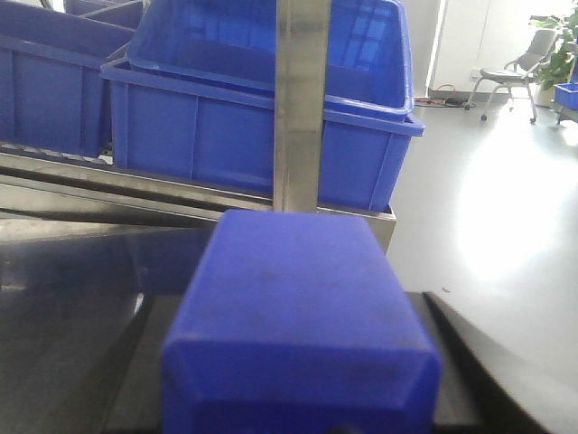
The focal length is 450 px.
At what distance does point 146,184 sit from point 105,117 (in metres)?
0.152

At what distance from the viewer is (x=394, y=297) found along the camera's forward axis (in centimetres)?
8.3

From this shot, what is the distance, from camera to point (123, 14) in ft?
3.082

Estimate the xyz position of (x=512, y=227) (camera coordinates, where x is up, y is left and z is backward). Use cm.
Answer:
(-13.5, -109.3, -219.9)

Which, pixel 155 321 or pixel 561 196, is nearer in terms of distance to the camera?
pixel 155 321

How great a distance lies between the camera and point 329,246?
3.97 inches

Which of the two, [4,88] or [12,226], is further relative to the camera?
[4,88]

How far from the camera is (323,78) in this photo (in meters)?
0.552

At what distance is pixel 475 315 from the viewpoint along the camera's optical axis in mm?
1602

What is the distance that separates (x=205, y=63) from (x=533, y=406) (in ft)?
2.929

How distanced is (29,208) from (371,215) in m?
0.500

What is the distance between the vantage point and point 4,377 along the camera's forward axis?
0.384m

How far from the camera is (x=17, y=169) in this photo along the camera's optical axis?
66.2cm

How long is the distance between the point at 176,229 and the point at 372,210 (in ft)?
0.980

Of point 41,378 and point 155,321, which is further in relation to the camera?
point 41,378

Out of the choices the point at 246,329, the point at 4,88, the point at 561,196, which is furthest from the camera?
the point at 561,196

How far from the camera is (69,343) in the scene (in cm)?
42.5

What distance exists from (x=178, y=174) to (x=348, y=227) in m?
0.614

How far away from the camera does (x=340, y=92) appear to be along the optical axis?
902 mm

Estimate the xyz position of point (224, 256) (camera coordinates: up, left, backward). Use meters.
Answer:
(-0.012, 0.014, -0.094)

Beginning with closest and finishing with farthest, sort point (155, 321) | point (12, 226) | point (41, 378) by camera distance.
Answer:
point (155, 321), point (41, 378), point (12, 226)

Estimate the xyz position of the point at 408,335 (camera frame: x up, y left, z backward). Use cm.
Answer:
(-2.2, -1.9, -7.2)

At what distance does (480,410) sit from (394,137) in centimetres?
60.0
